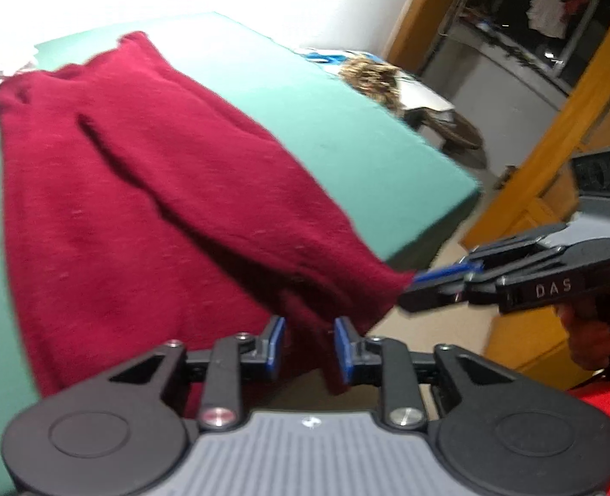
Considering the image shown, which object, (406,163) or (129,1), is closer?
(406,163)

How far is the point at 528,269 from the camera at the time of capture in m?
0.135

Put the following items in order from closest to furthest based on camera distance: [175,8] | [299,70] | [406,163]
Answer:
[406,163]
[299,70]
[175,8]

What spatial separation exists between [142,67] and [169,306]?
32.3cm

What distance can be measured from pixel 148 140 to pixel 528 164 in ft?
5.105

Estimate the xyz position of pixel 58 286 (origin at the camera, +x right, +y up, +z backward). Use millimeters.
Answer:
(-148, -24, -149)

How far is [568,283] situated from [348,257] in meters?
0.141

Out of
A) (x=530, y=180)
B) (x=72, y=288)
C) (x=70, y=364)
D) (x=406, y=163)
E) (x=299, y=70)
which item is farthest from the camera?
(x=530, y=180)

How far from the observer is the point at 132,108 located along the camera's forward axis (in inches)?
10.14

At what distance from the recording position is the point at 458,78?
6.983ft

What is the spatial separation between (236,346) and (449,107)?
1.245m

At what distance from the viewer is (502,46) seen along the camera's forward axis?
1.682 m

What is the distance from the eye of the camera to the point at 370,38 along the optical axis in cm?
114.8

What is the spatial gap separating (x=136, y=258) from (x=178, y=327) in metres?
0.056

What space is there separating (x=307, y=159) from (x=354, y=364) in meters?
0.262

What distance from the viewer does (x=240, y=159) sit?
0.827 feet

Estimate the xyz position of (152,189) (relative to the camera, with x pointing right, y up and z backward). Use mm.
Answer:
(-116, 44, -221)

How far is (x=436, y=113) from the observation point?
97.0 cm

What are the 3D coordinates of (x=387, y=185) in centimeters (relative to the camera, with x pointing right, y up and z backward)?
(8.9, 6.8, -33.3)

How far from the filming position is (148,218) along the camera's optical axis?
20.8 cm

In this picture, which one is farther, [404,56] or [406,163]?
[404,56]

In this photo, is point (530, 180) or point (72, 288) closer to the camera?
point (72, 288)

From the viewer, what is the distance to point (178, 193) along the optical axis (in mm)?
228
